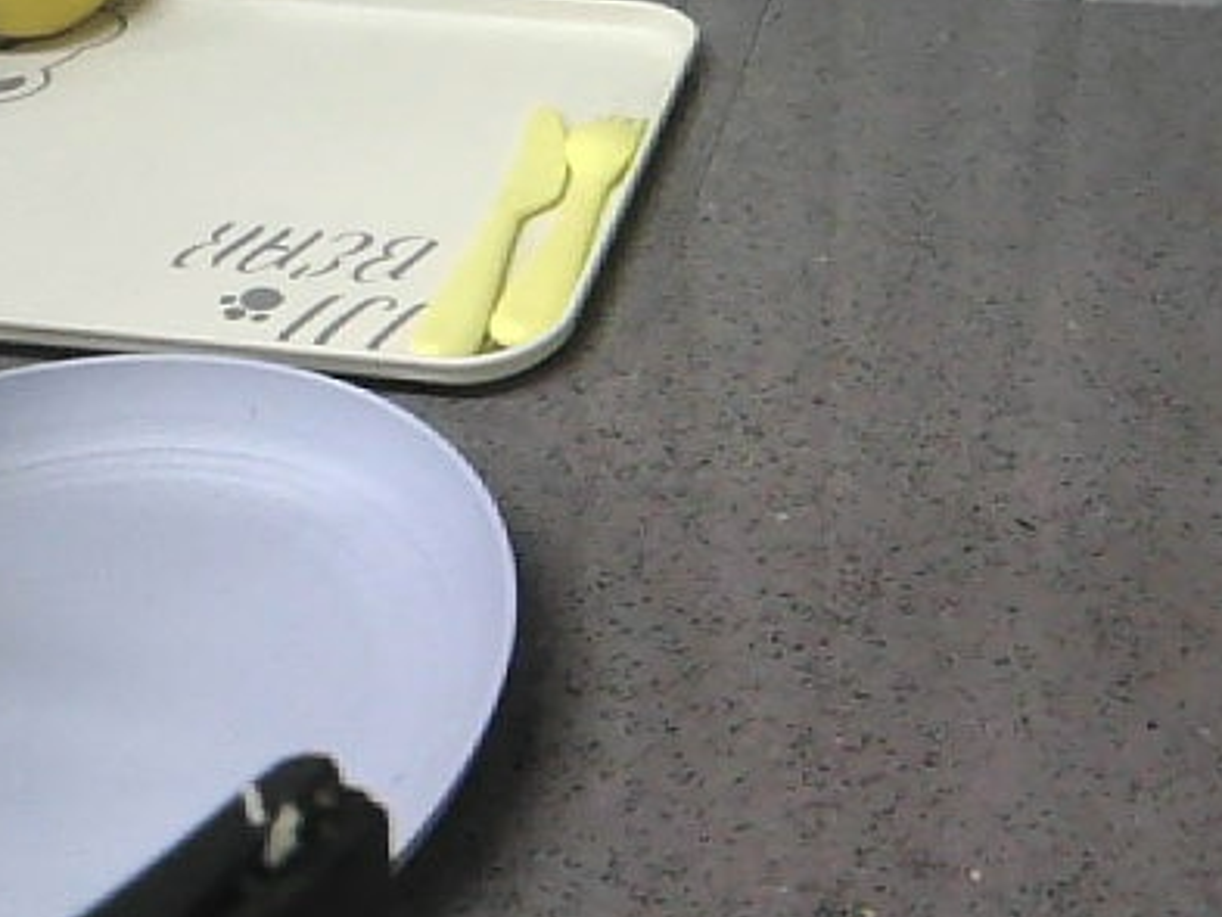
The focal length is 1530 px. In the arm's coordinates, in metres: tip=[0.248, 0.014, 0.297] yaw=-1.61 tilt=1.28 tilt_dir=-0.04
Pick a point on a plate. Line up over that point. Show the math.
Plate: at (97, 623)
Spot straight below the gripper: below the image
Error right in the image ≈ -0.186 m
Error up in the image ≈ 0.207 m
Image right, in the arm's axes = (cos(yaw), sin(yaw)) = (cos(-1.61), sin(-1.61)) = (-0.039, -0.999)
Image up, in the arm's axes = (-sin(yaw), cos(yaw)) = (0.999, -0.039)
Move = error right × image right + error up × image up = -0.186 × (-0.039, -0.999) + 0.207 × (0.999, -0.039) = (0.214, 0.178) m
Target = tip + move = (0.248, 0.014) + (0.214, 0.178) = (0.462, 0.192) m
Length of the move = √(0.214² + 0.178²) = 0.278 m
Already lined up (within 0.02 m)? 0.278 ≥ 0.02, so no
